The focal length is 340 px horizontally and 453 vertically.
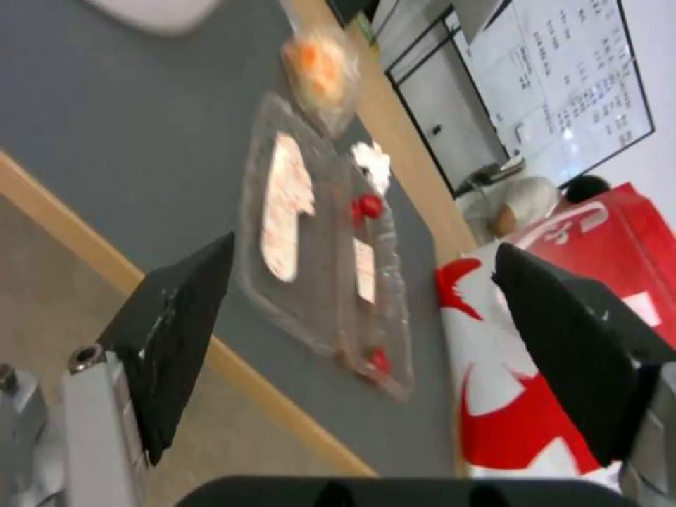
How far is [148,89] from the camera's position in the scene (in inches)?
9.49

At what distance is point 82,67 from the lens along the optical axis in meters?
0.208

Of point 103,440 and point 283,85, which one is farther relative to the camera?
point 283,85

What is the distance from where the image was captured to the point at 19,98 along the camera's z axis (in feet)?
0.580

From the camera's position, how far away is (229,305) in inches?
9.32

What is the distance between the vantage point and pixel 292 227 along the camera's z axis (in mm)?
306

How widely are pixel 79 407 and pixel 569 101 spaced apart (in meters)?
3.322

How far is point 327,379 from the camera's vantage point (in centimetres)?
28.6

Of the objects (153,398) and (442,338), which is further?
(442,338)

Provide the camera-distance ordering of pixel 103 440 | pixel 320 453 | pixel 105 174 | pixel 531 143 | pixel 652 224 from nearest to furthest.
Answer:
pixel 103 440 → pixel 105 174 → pixel 320 453 → pixel 652 224 → pixel 531 143

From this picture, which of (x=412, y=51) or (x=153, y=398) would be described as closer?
(x=153, y=398)

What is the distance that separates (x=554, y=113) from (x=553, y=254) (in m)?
2.883

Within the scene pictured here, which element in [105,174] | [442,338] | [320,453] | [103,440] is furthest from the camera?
[442,338]

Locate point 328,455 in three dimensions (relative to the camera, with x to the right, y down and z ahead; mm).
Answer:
(-7, 123, 278)

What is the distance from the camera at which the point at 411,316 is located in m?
0.448

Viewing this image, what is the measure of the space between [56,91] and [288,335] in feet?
0.609

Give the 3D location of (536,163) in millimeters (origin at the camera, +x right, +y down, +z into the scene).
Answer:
(1788, -612, 3036)

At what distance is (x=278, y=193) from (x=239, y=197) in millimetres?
40

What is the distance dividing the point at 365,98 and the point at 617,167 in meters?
3.152

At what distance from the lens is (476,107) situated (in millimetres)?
2969

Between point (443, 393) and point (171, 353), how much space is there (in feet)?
1.405

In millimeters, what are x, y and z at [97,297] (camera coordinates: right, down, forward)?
(-576, 77, 810)

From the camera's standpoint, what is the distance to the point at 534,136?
2.905 meters
